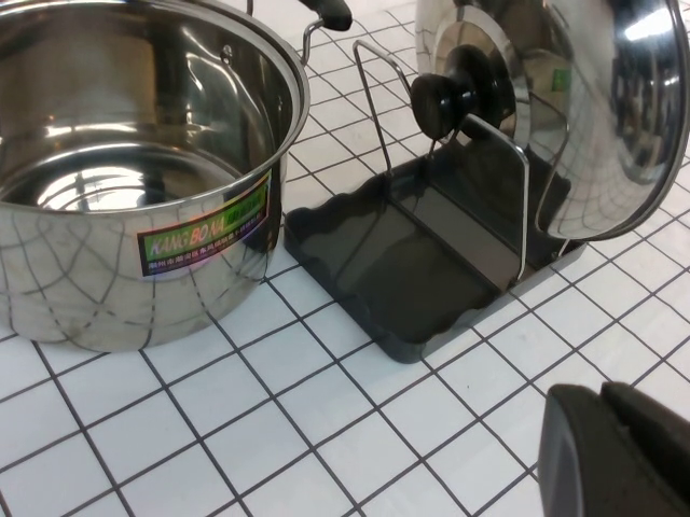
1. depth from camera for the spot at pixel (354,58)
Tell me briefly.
The spot at pixel (354,58) sits 66.4 cm from the camera.
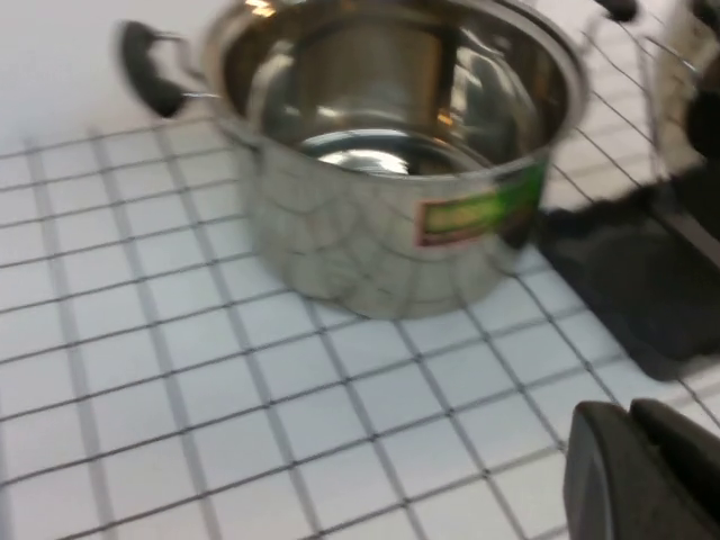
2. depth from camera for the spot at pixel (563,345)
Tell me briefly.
The spot at pixel (563,345) sits 43.7 cm from the camera.
